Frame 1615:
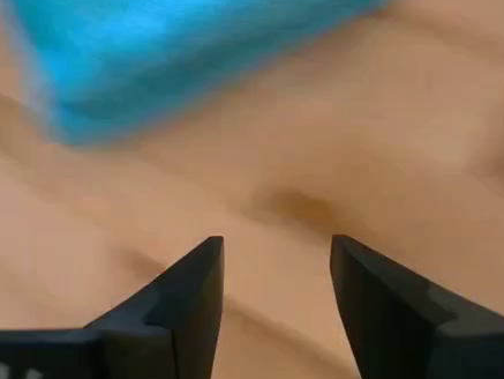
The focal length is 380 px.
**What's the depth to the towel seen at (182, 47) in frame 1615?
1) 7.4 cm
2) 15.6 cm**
2) 15.6 cm

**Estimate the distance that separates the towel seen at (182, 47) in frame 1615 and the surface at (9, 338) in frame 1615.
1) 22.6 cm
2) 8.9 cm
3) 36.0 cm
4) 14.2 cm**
4) 14.2 cm

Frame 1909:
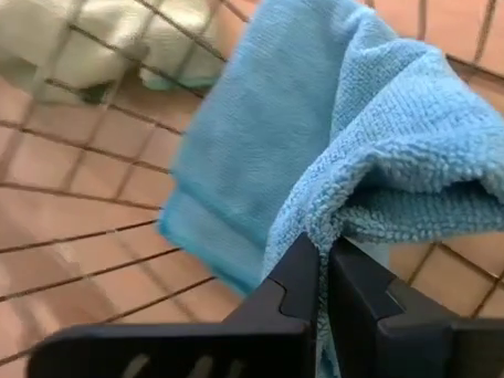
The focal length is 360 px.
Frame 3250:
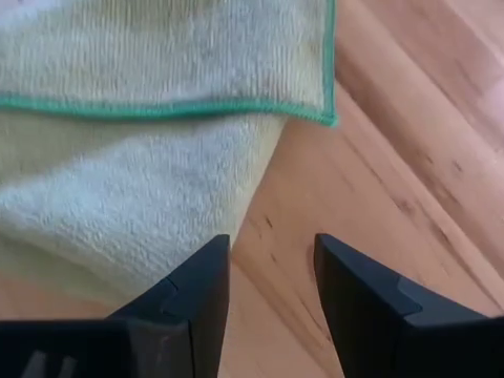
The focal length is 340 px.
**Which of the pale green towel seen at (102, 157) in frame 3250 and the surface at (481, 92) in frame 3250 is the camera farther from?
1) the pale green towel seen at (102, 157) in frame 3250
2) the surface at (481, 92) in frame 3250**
2) the surface at (481, 92) in frame 3250

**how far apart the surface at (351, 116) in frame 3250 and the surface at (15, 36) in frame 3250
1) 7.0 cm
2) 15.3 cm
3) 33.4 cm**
2) 15.3 cm

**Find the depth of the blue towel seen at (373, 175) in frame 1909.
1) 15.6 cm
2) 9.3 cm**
2) 9.3 cm

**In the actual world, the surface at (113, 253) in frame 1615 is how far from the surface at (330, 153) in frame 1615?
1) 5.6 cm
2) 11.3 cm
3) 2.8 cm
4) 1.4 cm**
2) 11.3 cm

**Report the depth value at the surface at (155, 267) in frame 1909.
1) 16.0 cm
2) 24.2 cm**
2) 24.2 cm

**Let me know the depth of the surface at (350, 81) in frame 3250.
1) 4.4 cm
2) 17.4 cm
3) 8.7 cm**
2) 17.4 cm

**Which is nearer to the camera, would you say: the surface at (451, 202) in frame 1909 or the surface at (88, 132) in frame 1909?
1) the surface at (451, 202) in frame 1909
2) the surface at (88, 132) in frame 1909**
1) the surface at (451, 202) in frame 1909

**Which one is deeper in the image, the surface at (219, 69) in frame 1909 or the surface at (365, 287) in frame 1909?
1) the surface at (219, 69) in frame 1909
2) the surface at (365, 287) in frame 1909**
1) the surface at (219, 69) in frame 1909

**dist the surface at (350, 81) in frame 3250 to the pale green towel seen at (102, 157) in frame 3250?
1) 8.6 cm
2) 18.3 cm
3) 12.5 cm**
3) 12.5 cm

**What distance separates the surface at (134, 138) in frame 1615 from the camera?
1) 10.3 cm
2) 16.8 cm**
2) 16.8 cm

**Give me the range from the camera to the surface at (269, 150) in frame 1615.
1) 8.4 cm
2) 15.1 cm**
2) 15.1 cm

